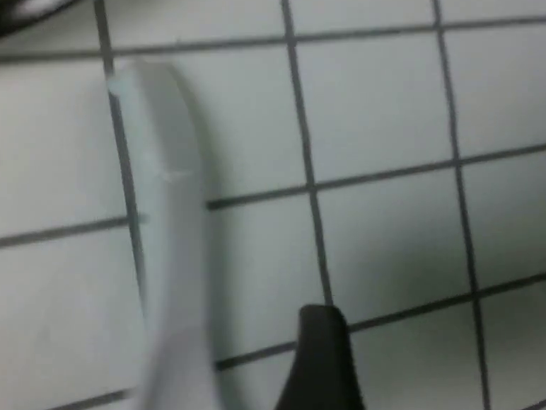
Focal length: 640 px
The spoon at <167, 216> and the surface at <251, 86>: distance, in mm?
Somewhere around 41 millimetres.
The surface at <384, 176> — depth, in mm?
About 183 millimetres.
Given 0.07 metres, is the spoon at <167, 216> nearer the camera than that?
No.
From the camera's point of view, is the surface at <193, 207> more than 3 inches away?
Yes.
